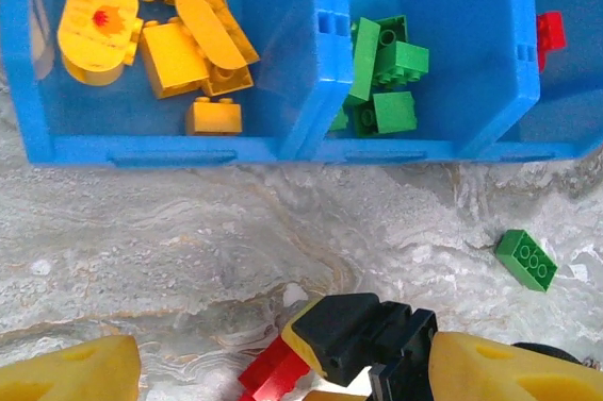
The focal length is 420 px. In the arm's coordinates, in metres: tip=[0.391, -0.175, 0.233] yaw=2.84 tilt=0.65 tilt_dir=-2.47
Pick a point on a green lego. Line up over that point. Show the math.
Green lego: pixel (525, 261)
Spot straight below the gripper: (159, 273)
Gap right in the picture ≈ 0.354 m
Gap up in the picture ≈ 0.001 m
Picture right, in the arm's axes = (cos(yaw), sin(yaw)) = (cos(2.84), sin(2.84)) = (-0.955, 0.297)
Picture up, in the arm's axes = (-sin(yaw), cos(yaw)) = (-0.297, -0.955)
Move = gap right × picture right + gap up × picture up = 0.354 × (-0.955, 0.297) + 0.001 × (-0.297, -0.955) = (-0.338, 0.104) m
Target = tip + move = (0.391, -0.175) + (-0.338, 0.104) = (0.053, -0.071) m
Distance to move = √((-0.338)² + 0.104²) = 0.354 m
Lined up to begin with (within 0.02 m)? 0.354 ≥ 0.02, so no
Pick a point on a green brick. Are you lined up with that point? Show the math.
Green brick: pixel (401, 61)
Spot straight below the gripper: (159, 273)
Gap right in the picture ≈ 0.167 m
Gap up in the picture ≈ 0.159 m
Picture right, in the arm's axes = (cos(yaw), sin(yaw)) = (cos(2.84), sin(2.84)) = (-0.955, 0.297)
Picture up, in the arm's axes = (-sin(yaw), cos(yaw)) = (-0.297, -0.955)
Move = gap right × picture right + gap up × picture up = 0.167 × (-0.955, 0.297) + 0.159 × (-0.297, -0.955) = (-0.207, -0.102) m
Target = tip + move = (0.391, -0.175) + (-0.207, -0.102) = (0.184, -0.277) m
Distance to move = √((-0.207)² + (-0.102)²) = 0.231 m
Lined up (within 0.02 m)? 0.231 ≥ 0.02, so no
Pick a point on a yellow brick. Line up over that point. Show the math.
Yellow brick: pixel (209, 119)
Spot straight below the gripper: (159, 273)
Gap right in the picture ≈ 0.025 m
Gap up in the picture ≈ 0.103 m
Picture right, in the arm's axes = (cos(yaw), sin(yaw)) = (cos(2.84), sin(2.84)) = (-0.955, 0.297)
Picture up, in the arm's axes = (-sin(yaw), cos(yaw)) = (-0.297, -0.955)
Move = gap right × picture right + gap up × picture up = 0.025 × (-0.955, 0.297) + 0.103 × (-0.297, -0.955) = (-0.054, -0.091) m
Target = tip + move = (0.391, -0.175) + (-0.054, -0.091) = (0.337, -0.266) m
Distance to move = √((-0.054)² + (-0.091)²) = 0.106 m
Lined up to begin with (within 0.02 m)? 0.106 ≥ 0.02, so no
